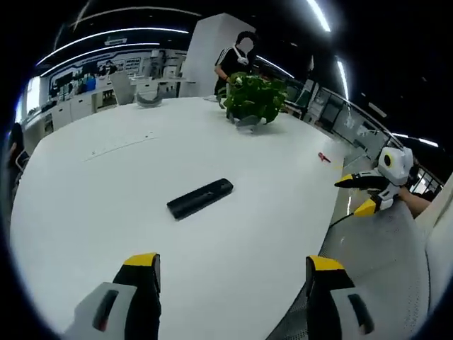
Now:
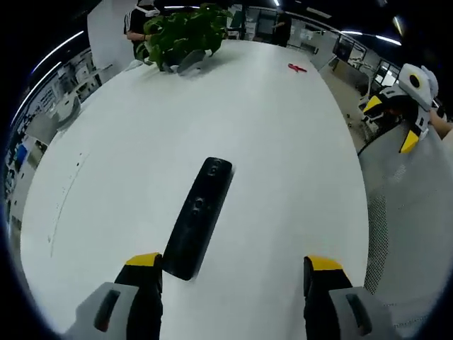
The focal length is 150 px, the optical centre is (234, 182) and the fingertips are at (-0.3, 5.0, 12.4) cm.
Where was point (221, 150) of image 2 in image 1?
[235, 179]
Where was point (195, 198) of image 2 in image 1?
[205, 190]
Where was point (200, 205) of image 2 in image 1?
[208, 195]
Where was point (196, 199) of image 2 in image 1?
[208, 192]
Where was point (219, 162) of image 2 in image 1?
[228, 183]
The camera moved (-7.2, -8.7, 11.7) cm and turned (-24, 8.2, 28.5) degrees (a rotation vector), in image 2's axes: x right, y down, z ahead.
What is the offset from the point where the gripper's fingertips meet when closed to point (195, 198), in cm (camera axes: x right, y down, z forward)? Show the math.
In image 1: (205, 190)
Lens distortion: small
With the camera's turn undone = (205, 190) rotated by (24, -8.2, -28.5) degrees = (172, 147)
Disparity in y = 147 - 198 = -51 px
Pixels from centre = 147 - 182 = -35 px
Depth = (focal length * move down - pixels from centre * move ahead) / disparity = (150 * (-8.7) - (-35) * 11.7) / (-51) = (-1305 - (-409.5)) / (-51) = -895.5 / (-51) = 17.6 cm
Right of the camera ≈ -4.7 cm
Down from the camera ≈ 1.9 cm
From the fingertips = (right, down, depth) - fingertips = (-4.7, 1.9, 17.6) - (-0.3, 5.0, 12.4) = (-4.4, -3.1, 5.2) cm
Between the fingers? no
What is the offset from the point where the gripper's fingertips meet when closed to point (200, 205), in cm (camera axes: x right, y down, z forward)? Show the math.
In image 1: (208, 195)
Lens distortion: small
With the camera's turn undone = (208, 195) rotated by (24, -8.2, -28.5) degrees = (178, 150)
Disparity in y = 150 - 205 = -55 px
Pixels from centre = 150 - 182 = -32 px
Depth = (focal length * move down - pixels from centre * move ahead) / disparity = (150 * (-8.7) - (-32) * 11.7) / (-55) = (-1305 - (-374.4)) / (-55) = -930.6 / (-55) = 16.9 cm
Right of the camera = (x - centre x) * depth / focal length = (200 - 234) * 16.9 / 150 = -3.8 cm
Down from the camera = (y - centre y) * depth / focal length = (205 - 182) * 16.9 / 150 = 2.6 cm
From the fingertips = (right, down, depth) - fingertips = (-3.8, 2.6, 16.9) - (-0.3, 5.0, 12.4) = (-3.5, -2.4, 4.5) cm
Between the fingers? no
